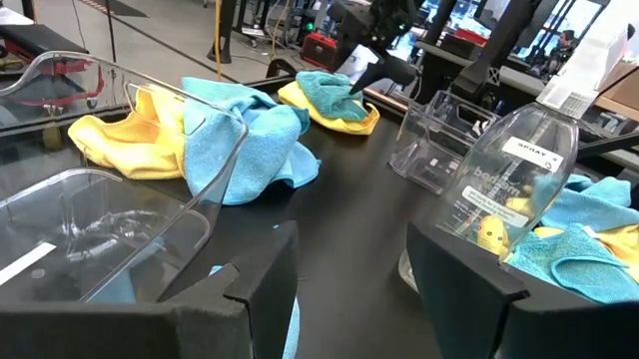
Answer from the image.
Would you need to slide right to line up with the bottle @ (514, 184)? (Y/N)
Y
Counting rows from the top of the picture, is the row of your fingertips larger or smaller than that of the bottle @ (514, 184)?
Larger
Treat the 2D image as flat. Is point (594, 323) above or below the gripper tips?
Below
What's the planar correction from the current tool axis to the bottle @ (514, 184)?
13.4 centimeters right, 2.9 centimeters down
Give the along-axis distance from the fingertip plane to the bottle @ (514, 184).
About 13.1 centimeters
